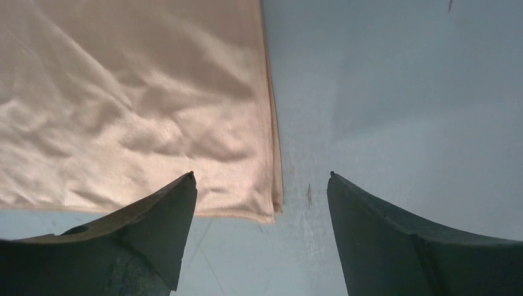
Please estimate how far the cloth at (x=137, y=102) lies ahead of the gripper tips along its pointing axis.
About 0.049 m, forward only.
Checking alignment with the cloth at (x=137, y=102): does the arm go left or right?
It's left for the cloth at (x=137, y=102).
